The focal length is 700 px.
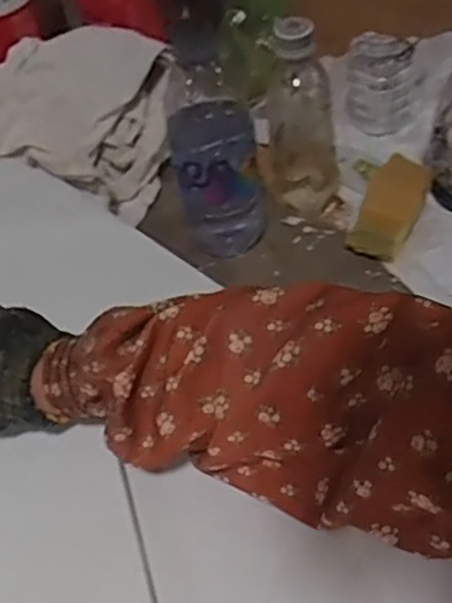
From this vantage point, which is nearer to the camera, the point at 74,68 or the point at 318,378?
the point at 318,378

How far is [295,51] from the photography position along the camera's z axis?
55.3 centimetres

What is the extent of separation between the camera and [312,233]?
0.64 metres

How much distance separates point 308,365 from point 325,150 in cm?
36.0

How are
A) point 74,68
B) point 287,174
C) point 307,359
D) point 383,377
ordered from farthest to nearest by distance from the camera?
point 74,68
point 287,174
point 307,359
point 383,377

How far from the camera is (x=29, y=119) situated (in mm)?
657

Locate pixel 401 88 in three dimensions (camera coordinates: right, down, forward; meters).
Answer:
(0.164, -0.194, 0.664)

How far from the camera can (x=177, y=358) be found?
356mm

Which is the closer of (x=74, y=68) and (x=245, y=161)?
(x=245, y=161)

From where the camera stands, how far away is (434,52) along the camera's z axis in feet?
2.50

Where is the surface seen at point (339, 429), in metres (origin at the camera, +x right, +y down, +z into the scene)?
(0.050, 0.057, 0.304)

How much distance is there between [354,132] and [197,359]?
0.45m

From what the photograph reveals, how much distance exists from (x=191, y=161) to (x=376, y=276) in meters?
0.18

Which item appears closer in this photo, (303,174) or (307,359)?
(307,359)

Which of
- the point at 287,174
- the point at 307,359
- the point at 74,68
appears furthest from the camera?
the point at 74,68

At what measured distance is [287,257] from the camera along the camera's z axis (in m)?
0.63

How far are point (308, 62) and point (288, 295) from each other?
0.30 metres

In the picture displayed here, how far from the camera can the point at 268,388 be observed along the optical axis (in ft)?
1.05

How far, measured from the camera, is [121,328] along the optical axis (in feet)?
1.19

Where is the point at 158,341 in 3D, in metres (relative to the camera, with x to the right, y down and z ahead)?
(-0.034, 0.021, 0.359)

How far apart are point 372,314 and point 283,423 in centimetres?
6.5

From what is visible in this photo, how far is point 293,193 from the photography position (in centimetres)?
65.0

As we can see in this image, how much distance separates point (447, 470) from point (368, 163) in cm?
46.0
